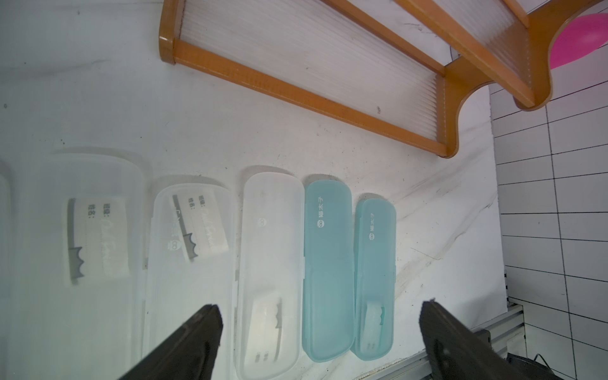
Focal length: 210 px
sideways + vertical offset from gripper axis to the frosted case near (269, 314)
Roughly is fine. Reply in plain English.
The in-plane displacement from the gripper axis to the frosted case near (269, 314) amounts to 2 inches to the left and 6 inches down.
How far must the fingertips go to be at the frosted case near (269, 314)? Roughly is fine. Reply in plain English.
The frosted case near (269, 314) is located 8 inches from the end effector's fingertips.
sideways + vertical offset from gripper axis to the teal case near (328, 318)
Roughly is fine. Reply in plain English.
To line the gripper up with the teal case near (328, 318) in its own frame, it should move 1 inch to the right and 7 inches down.
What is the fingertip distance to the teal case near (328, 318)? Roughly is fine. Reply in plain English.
The teal case near (328, 318) lies roughly 8 inches from the fingertips.
